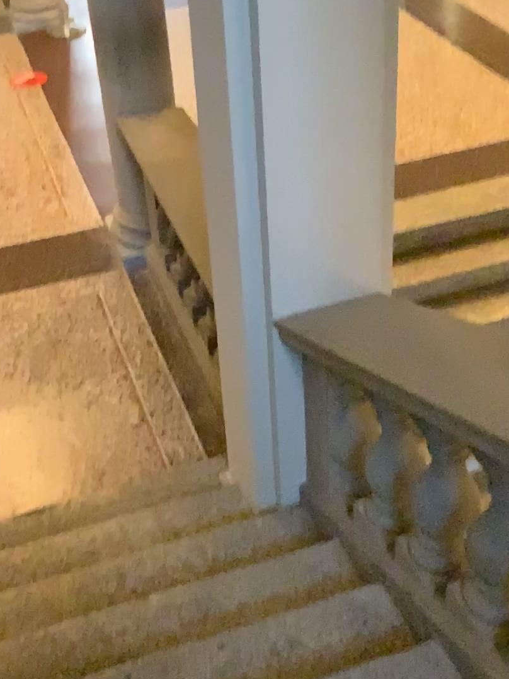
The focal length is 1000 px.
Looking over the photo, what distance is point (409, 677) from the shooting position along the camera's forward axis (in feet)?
8.13

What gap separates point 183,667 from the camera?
2751 mm

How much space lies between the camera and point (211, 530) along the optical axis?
3.64 m

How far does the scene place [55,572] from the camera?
3.53 metres

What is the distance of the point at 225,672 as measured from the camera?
8.83 feet

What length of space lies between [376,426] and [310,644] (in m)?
0.67

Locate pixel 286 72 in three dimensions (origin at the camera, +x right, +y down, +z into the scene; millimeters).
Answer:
(85, -695, 2616)

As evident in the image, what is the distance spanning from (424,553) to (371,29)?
1.39 m

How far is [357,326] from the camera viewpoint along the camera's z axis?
8.87 ft

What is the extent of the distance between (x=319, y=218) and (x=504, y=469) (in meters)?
1.25

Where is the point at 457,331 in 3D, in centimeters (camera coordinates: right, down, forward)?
(52, -2, 256)

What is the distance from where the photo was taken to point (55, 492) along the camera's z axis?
4308 mm

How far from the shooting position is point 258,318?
3063 mm

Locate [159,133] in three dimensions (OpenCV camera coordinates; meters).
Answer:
(-0.47, -1.01, 4.93)

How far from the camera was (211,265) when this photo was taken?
11.4 feet
